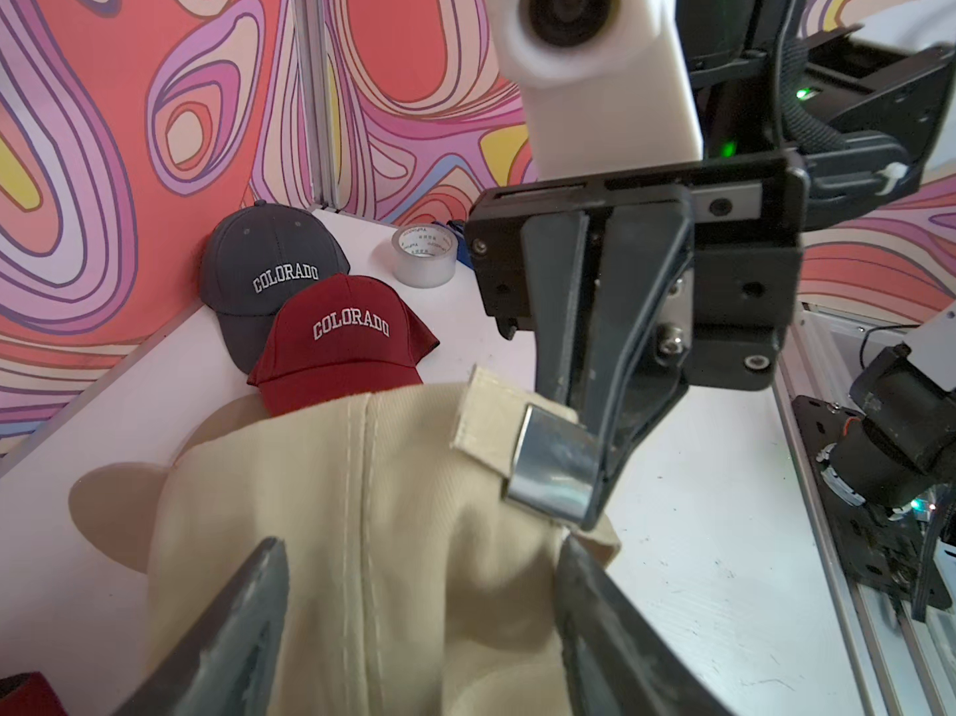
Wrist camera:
If this scene were split into depth-ordered layers for compositing, would the layer for the grey cap at (274, 249) sit above the layer for the beige cap at (420, 620)?
no
If the robot visits the tape roll first and then the grey cap at (274, 249), which way does it travel between them, right or left?
left
If this photo were flipped upside down, would the red cap at (349, 341) appear below the beige cap at (420, 620)?
yes
Someone says the beige cap at (420, 620) is farther from the camera than the tape roll. Are they right?
no
If the grey cap at (274, 249) slid steadily leftward across the picture while the beige cap at (420, 620) stayed put, would their side-to-side gap shrink at first?
no
In image coordinates where y increases downward, which object has the bigger y value: the beige cap at (420, 620) or the tape roll?
the beige cap
